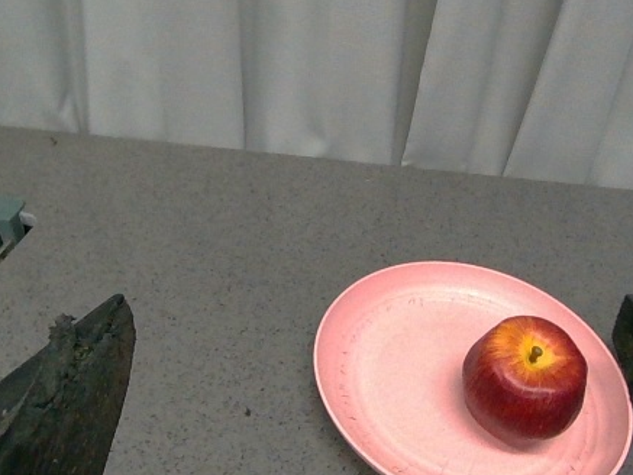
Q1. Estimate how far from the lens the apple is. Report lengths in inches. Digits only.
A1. 14.4

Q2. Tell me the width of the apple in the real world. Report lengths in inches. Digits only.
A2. 3.2

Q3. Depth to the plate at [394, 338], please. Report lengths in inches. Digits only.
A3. 18.7

